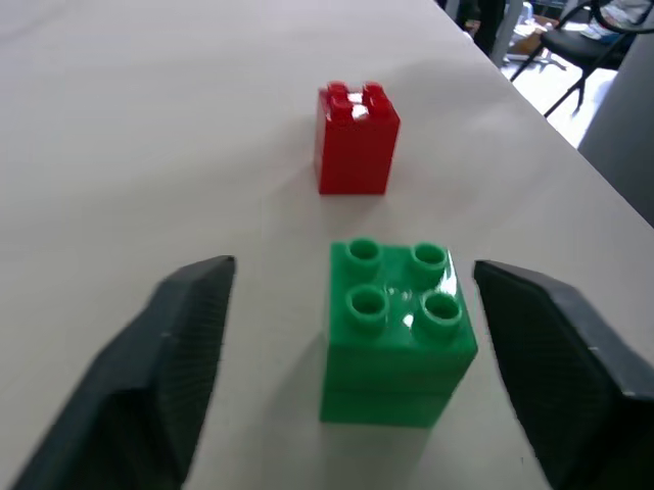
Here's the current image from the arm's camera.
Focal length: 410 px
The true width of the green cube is 3 centimetres.
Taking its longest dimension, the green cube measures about 5 centimetres.
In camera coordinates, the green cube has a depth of 9 centimetres.
